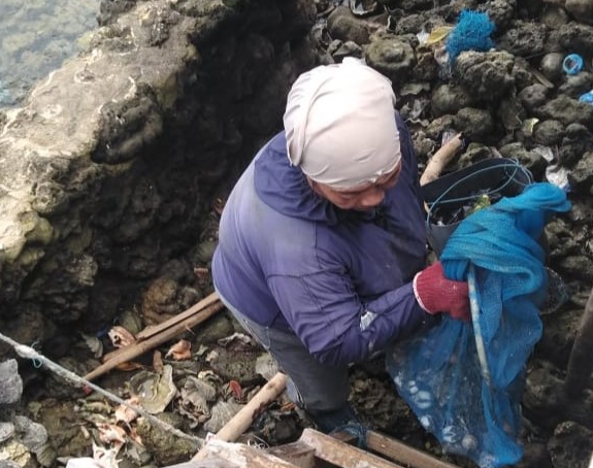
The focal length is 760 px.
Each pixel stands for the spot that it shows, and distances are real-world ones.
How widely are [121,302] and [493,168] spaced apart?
2293mm

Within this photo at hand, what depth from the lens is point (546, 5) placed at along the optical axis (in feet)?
18.1

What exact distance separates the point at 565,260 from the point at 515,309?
1686mm

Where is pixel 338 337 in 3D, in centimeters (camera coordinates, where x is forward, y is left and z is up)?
(259, -14, -36)

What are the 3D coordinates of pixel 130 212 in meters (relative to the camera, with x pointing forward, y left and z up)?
(4.33, 0.96, 0.12)

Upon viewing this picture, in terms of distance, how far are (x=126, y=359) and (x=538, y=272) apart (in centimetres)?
248

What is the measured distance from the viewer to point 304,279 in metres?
2.55

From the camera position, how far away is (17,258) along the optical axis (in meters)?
3.62

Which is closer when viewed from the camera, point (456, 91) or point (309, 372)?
point (309, 372)

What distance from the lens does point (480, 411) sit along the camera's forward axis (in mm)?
2976

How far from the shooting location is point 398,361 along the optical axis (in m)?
3.05

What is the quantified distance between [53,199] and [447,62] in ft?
9.55

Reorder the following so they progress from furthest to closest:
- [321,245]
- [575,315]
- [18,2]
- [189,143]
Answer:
1. [18,2]
2. [189,143]
3. [575,315]
4. [321,245]

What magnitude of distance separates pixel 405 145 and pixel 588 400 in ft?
5.24

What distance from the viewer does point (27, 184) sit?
3813 millimetres

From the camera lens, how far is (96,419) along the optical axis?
152 inches

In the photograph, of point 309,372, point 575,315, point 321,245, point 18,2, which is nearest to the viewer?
point 321,245

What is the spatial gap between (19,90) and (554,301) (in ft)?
17.1

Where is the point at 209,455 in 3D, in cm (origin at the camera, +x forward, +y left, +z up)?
(261, 30, -77)

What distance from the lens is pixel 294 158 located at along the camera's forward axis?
2.40 meters

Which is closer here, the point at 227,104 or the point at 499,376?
the point at 499,376

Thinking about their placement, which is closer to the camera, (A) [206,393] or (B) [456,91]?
(A) [206,393]

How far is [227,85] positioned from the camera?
4.94 meters
